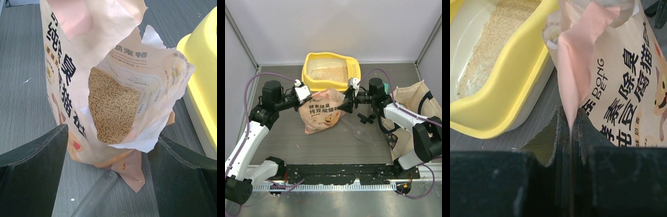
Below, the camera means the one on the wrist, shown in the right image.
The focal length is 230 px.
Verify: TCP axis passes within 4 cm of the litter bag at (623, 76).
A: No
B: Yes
A
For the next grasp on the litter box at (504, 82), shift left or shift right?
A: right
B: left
B
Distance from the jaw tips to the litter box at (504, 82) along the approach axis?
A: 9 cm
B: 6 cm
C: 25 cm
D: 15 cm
D
